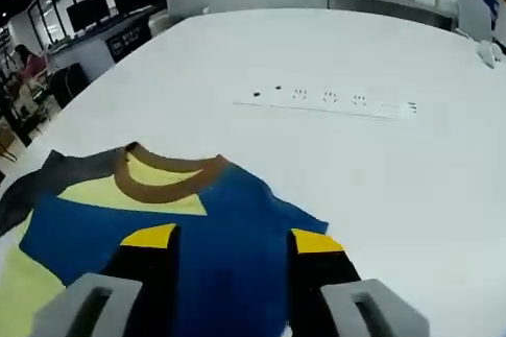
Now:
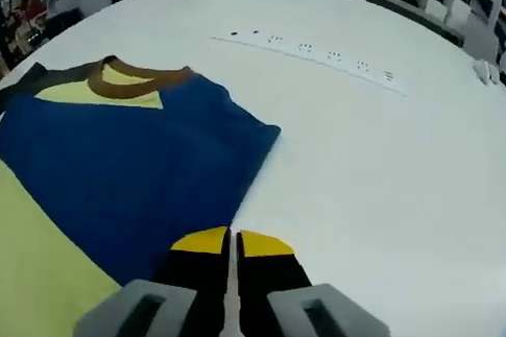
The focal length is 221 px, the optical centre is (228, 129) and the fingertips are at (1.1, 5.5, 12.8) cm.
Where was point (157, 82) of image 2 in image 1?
[192, 181]
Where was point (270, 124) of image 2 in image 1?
[320, 221]
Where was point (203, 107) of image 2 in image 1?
[248, 210]
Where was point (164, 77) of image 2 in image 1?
[199, 173]
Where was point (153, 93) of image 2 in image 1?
[192, 196]
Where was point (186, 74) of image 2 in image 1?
[221, 167]
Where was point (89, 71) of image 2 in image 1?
[112, 163]
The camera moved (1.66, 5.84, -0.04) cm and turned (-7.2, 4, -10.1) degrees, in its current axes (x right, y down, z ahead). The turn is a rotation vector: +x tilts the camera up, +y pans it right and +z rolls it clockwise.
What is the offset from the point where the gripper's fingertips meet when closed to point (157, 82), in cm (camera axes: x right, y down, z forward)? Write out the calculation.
In image 1: (192, 181)
Lens distortion: small
Corrected for the turn = (192, 181) rotated by (7.2, -4, 10.1) degrees = (171, 145)
Shift in y = 145 - 82 = 63 px
Pixels from centre = 145 - 129 = 16 px
Depth = (focal length · move down - pixels from centre · move ahead) / shift = (221 · 5.84 - 16 · (-0.04)) / 63 = (1290.64 - (-0.64)) / 63 = 1291.28 / 63 = 20.5 cm
Right of the camera ≈ -7.0 cm
Down from the camera ≈ -4.6 cm
From the fingertips = (right, down, depth) - fingertips = (-7.0, -4.6, 20.5) - (1.1, 5.5, 12.8) = (-8.1, -10.1, 7.7) cm
Between the fingers? no
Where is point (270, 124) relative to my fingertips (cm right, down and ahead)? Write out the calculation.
In image 1: (320, 221)
Lens distortion: too large to triangulate
Depth by eye ≈ 16.9 cm
Right of the camera = (x - centre x) · depth / focal length = (270 - 228) · 16.9 / 221 = 3.2 cm
Down from the camera = (y - centre y) · depth / focal length = (124 - 129) · 16.9 / 221 = -0.4 cm
From the fingertips = (right, down, depth) - fingertips = (3.2, -0.4, 16.9) - (1.1, 5.5, 12.8) = (2.1, -5.9, 4.1) cm
Between the fingers? no
